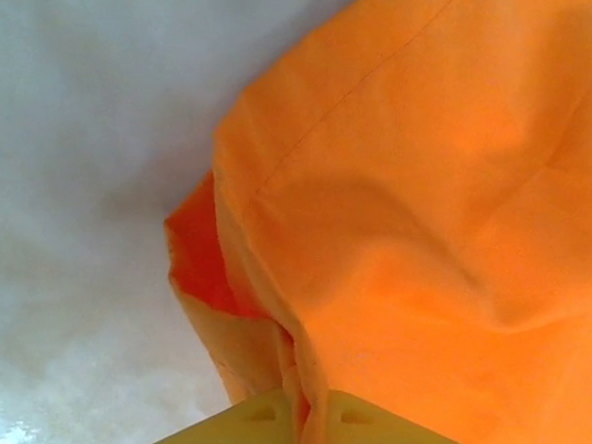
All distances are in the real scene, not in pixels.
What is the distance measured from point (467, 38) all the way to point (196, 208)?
0.09m

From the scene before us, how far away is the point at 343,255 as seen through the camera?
141 mm

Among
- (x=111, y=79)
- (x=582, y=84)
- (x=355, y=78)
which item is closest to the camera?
(x=111, y=79)

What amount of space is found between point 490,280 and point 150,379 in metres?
0.10

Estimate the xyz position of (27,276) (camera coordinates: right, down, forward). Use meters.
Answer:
(-0.062, 0.013, 0.121)

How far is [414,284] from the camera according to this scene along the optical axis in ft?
0.49

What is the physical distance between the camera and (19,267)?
12.0 centimetres

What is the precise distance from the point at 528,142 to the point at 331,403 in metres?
0.12

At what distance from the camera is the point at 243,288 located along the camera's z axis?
11.6cm

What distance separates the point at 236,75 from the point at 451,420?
12.7cm

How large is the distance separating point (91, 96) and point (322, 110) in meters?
0.06

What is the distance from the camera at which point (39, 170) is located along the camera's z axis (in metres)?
0.12

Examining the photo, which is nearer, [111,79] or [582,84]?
[111,79]

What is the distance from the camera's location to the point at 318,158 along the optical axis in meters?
0.14

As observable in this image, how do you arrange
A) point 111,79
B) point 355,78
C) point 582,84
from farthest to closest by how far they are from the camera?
point 582,84
point 355,78
point 111,79

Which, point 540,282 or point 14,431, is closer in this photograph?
point 14,431

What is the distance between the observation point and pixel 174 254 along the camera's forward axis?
0.13 meters

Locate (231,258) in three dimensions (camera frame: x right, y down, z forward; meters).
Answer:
(-0.015, 0.008, 0.122)

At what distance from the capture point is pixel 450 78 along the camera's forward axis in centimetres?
15.4

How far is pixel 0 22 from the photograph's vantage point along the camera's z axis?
112mm

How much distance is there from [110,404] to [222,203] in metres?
0.06

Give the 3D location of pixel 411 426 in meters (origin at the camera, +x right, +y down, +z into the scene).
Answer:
(0.017, 0.030, 0.077)

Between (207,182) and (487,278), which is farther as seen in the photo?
(487,278)
